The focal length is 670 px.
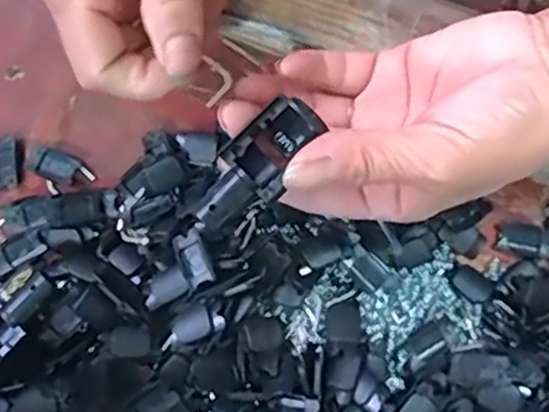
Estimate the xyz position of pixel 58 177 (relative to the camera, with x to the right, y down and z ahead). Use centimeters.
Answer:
(-9.8, -1.3, 29.9)

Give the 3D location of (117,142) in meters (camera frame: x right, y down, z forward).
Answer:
(-0.072, -0.029, 0.301)

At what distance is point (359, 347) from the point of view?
285 mm

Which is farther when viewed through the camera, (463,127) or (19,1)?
(19,1)

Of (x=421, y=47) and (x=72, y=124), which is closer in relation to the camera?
(x=421, y=47)

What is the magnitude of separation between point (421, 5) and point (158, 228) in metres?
0.15

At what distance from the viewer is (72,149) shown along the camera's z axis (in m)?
0.30

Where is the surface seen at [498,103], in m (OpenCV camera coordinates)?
(0.073, -0.034, 0.219)

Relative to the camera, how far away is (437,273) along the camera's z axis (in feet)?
0.98

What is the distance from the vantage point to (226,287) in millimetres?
278

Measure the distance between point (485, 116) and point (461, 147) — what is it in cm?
1.3

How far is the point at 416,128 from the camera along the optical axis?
22.0 centimetres

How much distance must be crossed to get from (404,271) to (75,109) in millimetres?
164

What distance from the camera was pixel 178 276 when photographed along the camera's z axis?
0.29 metres

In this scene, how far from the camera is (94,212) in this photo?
29.5 centimetres

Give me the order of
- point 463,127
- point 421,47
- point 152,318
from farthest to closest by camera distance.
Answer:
point 152,318 → point 421,47 → point 463,127

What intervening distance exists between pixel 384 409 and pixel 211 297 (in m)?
0.08

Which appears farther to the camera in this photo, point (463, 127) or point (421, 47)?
point (421, 47)

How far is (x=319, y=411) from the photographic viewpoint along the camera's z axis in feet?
0.90

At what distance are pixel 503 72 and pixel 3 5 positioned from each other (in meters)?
0.22

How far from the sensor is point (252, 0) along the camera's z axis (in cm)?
29.0

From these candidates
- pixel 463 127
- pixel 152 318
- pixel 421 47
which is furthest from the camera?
pixel 152 318

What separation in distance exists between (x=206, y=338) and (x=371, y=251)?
78 millimetres
